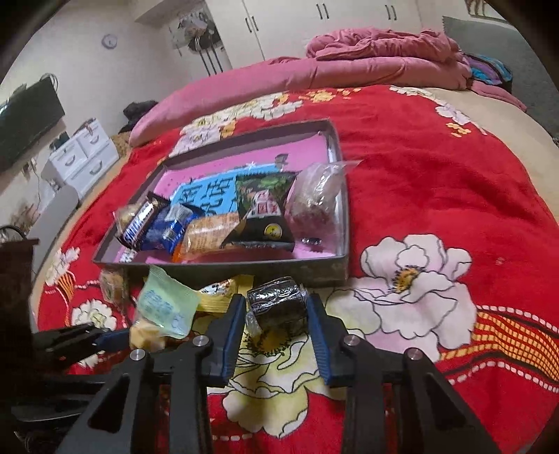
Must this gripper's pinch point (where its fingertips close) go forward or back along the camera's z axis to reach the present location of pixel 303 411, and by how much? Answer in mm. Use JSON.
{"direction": "back", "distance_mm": 38}

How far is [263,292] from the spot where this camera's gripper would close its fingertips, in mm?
20

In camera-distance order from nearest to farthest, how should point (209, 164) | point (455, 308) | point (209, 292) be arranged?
point (455, 308) → point (209, 292) → point (209, 164)

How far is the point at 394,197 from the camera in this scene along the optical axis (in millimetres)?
175

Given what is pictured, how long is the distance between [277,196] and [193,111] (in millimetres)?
619

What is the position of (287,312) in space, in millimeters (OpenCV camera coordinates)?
(6, 36, 110)

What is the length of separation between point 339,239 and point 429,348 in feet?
0.32

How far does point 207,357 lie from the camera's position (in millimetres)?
70

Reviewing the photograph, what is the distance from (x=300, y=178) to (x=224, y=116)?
45.0 centimetres

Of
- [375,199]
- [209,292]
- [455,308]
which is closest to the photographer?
[455,308]

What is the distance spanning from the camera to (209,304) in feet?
0.44

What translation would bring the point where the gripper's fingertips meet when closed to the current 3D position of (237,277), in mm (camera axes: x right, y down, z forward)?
(-28, -14, 15)

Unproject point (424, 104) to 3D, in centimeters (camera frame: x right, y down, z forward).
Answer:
(27.7, -26.4, 26.6)

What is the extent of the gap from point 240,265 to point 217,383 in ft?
0.27

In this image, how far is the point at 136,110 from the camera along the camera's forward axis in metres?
1.50

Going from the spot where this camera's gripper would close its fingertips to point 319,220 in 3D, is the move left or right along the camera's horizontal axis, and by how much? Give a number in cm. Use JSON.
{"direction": "right", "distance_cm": 2.9}

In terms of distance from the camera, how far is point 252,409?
0.10 meters

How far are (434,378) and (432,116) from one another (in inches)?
14.93

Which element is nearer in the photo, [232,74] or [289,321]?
[289,321]

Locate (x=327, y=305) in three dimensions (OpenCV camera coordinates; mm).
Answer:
(33, 39, 133)

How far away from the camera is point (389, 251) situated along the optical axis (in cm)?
13.4

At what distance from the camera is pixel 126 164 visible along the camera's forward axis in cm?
48.3

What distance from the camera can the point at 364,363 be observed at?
0.204 feet

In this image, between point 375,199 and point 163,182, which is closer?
point 375,199

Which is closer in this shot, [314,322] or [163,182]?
[314,322]

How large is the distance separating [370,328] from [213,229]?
14.0 cm

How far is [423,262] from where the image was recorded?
115mm
